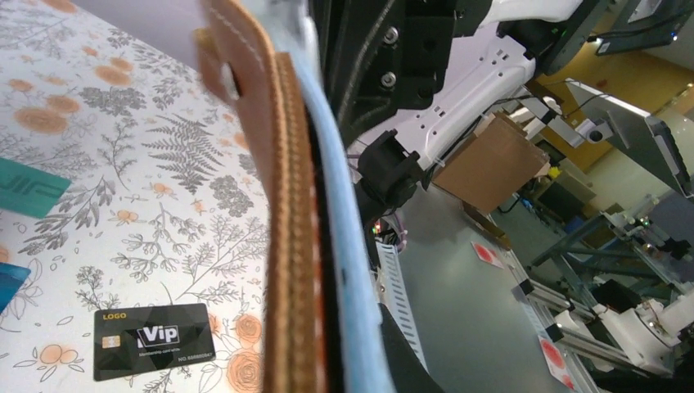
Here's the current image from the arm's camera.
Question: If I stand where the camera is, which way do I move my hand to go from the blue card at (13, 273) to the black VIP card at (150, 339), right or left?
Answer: Right.

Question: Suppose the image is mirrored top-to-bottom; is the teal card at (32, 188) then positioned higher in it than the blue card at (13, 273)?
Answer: No.

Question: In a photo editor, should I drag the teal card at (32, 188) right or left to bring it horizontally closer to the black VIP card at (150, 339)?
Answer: Right.

